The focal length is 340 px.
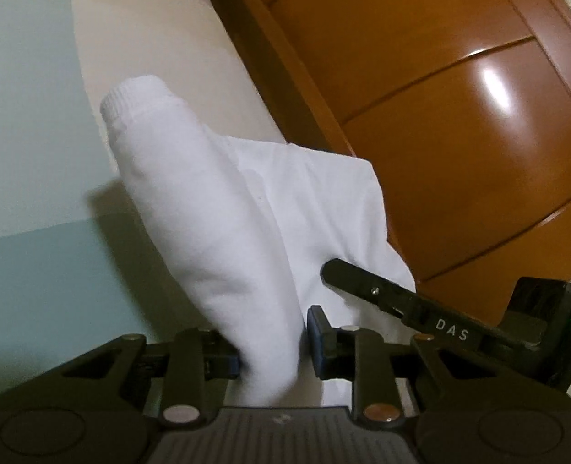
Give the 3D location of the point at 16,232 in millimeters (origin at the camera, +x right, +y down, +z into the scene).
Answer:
(-124, 0, 123)

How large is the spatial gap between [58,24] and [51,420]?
0.883 ft

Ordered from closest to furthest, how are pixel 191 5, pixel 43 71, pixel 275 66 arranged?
pixel 43 71 < pixel 191 5 < pixel 275 66

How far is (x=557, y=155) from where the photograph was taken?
1.340 feet

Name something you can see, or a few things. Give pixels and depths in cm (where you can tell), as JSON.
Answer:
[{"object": "white garment", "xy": [212, 217]}, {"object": "glossy wooden headboard", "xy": [445, 117], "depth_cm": 45.2}]

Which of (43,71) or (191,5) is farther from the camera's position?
(191,5)

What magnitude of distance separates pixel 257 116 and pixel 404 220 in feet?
0.832

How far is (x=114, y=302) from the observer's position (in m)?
0.156

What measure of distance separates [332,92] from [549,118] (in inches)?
14.38

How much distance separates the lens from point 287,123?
0.507 m

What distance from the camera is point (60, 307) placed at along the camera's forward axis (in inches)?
5.08

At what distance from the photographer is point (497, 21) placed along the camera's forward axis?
1.375 ft

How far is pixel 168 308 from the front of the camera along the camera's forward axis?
0.184 m

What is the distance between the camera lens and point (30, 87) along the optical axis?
0.151 meters

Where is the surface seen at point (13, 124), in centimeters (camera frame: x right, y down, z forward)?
(-14.7, -5.9, 13.6)

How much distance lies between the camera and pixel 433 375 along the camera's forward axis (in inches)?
2.75

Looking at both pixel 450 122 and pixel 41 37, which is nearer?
pixel 41 37
